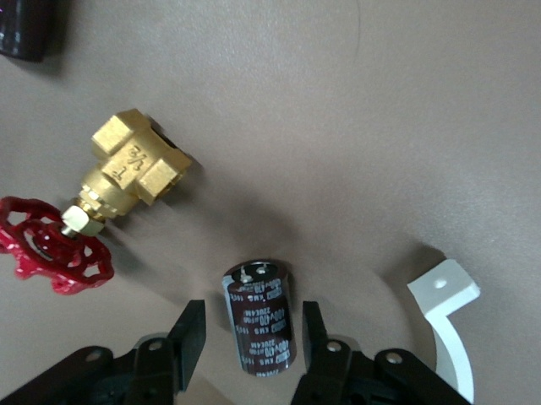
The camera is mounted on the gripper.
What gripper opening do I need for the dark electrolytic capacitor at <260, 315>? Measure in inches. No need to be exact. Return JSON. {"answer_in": 1}
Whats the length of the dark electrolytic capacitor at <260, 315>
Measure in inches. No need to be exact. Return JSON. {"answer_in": 2}
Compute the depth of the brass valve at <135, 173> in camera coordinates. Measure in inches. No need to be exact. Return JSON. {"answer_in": 5}
